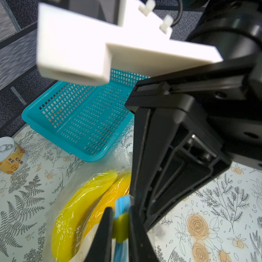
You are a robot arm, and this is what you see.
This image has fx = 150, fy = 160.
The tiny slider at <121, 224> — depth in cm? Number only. 8.5
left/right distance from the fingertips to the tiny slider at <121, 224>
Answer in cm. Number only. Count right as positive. +0.2
